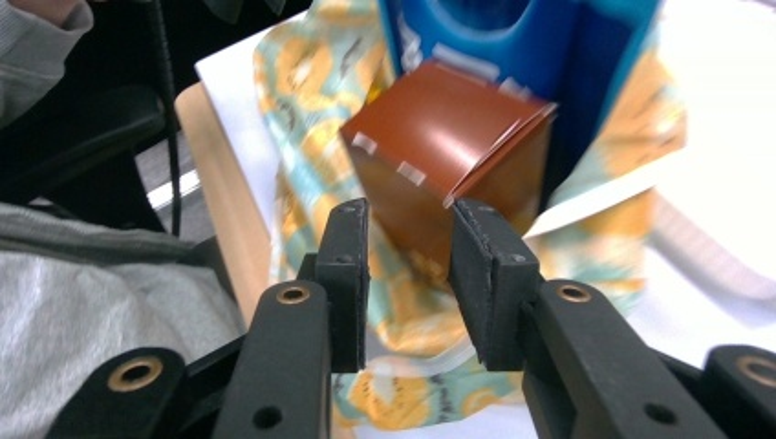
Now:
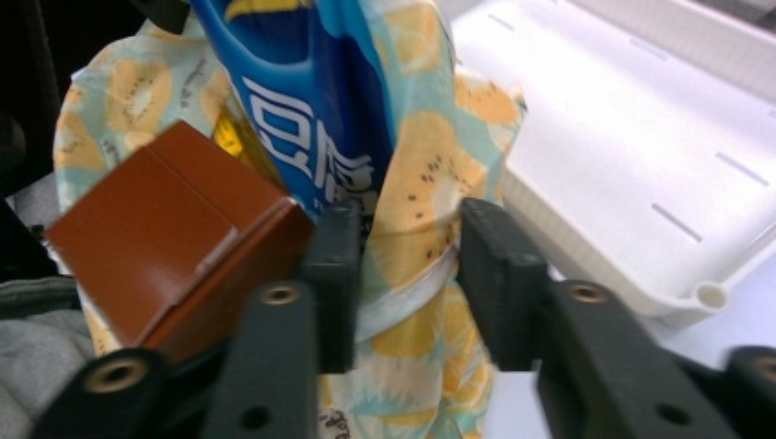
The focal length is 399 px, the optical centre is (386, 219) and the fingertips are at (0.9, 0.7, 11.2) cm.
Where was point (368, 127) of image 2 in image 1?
[569, 78]
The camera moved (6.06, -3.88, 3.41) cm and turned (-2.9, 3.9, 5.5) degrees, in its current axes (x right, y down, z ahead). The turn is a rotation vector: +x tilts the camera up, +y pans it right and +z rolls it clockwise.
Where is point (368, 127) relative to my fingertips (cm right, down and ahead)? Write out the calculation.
Same point in image 1: (569, 78)
Lens distortion: small
Without the rotation = (569, 78) rotated by (2.9, -3.9, -5.5) degrees = (525, 43)
Disparity in x = 525 − 368 = 157 px
Pixels from centre = 525 − 386 = 139 px
Depth = (focal length × move right − pixels from centre × move ahead) / disparity = (399 × 6.06 − 139 × 3.41) / 157 = (2417.94 − 473.99) / 157 = 1943.95 / 157 = 12.4 cm
Right of the camera = (x − centre x) × depth / focal length = (368 − 386) × 12.4 / 399 = -0.6 cm
Down from the camera = (y − centre y) × depth / focal length = (127 − 219) × 12.4 / 399 = -2.9 cm
From the fingertips = (right, down, depth) − fingertips = (-0.6, -2.9, 12.4) − (0.9, 0.7, 11.2) = (-1.5, -3.6, 1.2) cm
Between the fingers? no
